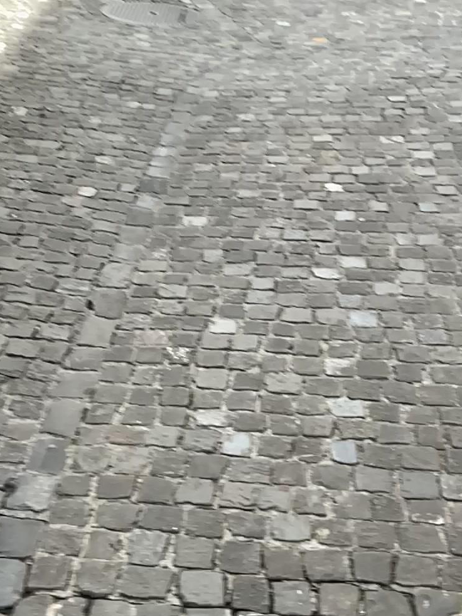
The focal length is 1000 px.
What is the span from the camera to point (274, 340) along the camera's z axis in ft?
10.1

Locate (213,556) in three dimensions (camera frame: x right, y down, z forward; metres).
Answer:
(-0.04, 0.55, 2.22)

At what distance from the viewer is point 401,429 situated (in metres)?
2.68

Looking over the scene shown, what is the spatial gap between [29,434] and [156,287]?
3.01 feet

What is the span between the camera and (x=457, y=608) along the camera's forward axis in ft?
6.90

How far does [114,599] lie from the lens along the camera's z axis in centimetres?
209

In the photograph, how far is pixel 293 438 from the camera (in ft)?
8.61

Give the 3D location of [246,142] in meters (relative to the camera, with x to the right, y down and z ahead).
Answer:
(0.07, -0.78, 4.70)

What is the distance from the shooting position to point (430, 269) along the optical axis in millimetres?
3530

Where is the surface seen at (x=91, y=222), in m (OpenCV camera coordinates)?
(-0.54, -0.33, 3.83)

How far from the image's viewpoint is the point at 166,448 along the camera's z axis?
2575 mm

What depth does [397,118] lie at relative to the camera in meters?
5.01

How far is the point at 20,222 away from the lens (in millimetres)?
3781
